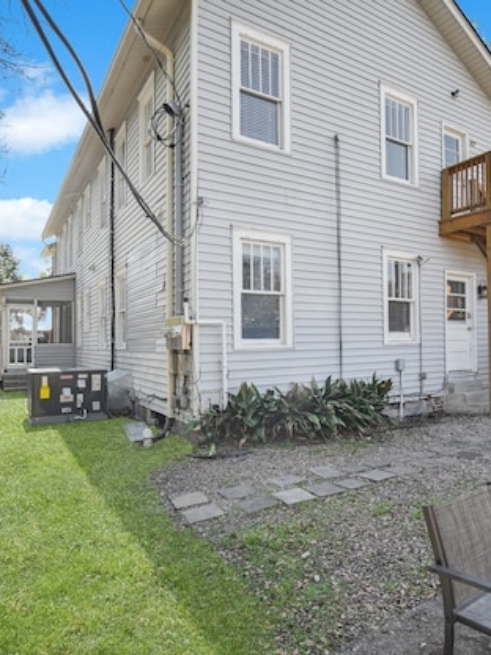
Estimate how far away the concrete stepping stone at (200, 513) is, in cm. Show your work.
Edge pixels: (183, 519), (222, 509)
Physical size ≈ 34.2 cm
Size in pixels = √((222 - 183)² + (519 - 509)²) = 40 px
Focal length ≈ 460 px
Depth = focal length × physical size / size in pixels = 460 × 34.2 / 40 = 393.3 cm
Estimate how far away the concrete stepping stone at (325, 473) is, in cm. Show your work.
Edge pixels: (311, 472), (344, 473)
Physical size ≈ 37.5 cm
Size in pixels = √((344 - 311)² + (473 - 472)²) = 33 px
Depth = focal length × physical size / size in pixels = 460 × 37.5 / 33 = 522.7 cm
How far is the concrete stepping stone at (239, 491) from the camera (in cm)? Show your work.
Edge pixels: (220, 495), (254, 489)
Physical size ≈ 33.8 cm
Size in pixels = √((254 - 220)² + (495 - 489)²) = 35 px
Depth = focal length × physical size / size in pixels = 460 × 33.8 / 35 = 444.2 cm
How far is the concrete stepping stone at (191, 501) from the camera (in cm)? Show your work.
Edge pixels: (171, 504), (205, 495)
Physical size ≈ 32.7 cm
Size in pixels = √((205 - 171)² + (504 - 495)²) = 35 px
Depth = focal length × physical size / size in pixels = 460 × 32.7 / 35 = 429.8 cm
